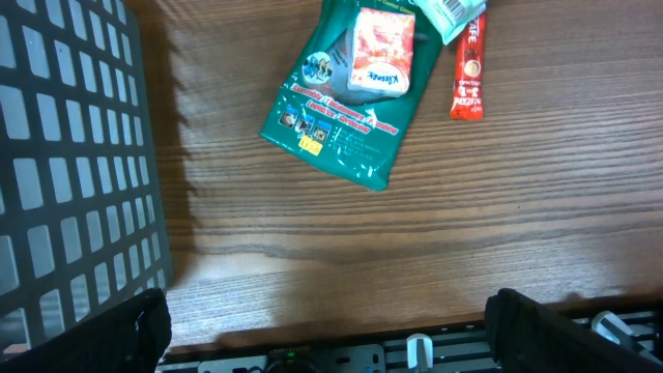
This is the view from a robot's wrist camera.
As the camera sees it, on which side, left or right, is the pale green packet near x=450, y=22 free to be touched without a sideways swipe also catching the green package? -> right
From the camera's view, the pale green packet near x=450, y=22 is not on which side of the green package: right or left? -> left
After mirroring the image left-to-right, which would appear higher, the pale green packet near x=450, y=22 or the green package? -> the pale green packet
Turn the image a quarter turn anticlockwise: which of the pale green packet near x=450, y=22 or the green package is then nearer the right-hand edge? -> the green package
